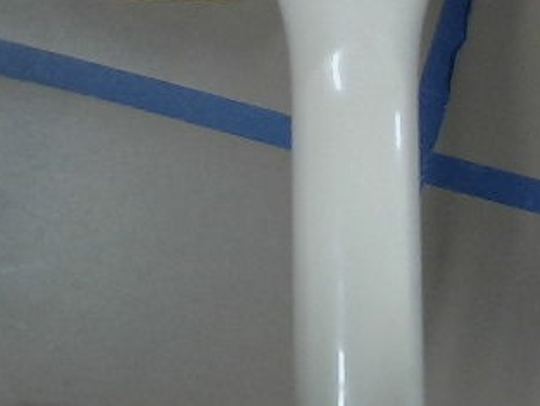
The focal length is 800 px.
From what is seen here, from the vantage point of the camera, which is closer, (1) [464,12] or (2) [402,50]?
(2) [402,50]

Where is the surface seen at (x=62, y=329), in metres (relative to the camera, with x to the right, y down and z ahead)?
(-0.064, 0.039, 0.248)

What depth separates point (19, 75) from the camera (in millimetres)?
237

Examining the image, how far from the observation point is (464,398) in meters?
0.25

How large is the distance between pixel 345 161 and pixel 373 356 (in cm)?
3.4

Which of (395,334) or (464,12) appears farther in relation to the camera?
(464,12)

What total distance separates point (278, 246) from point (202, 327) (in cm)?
3.5

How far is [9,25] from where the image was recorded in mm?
236

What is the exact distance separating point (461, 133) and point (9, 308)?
0.482 ft

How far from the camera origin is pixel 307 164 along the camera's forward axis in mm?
142

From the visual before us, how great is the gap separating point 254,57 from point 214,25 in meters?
0.01

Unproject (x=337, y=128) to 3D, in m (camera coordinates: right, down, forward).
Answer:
(0.012, -0.013, 0.140)

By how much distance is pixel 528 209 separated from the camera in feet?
0.78

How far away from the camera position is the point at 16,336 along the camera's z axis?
0.25 m

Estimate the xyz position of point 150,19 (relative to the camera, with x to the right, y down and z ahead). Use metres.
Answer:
(-0.034, -0.053, 0.234)

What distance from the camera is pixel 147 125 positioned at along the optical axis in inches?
9.38

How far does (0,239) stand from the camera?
9.60 inches

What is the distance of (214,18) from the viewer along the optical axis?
0.768ft
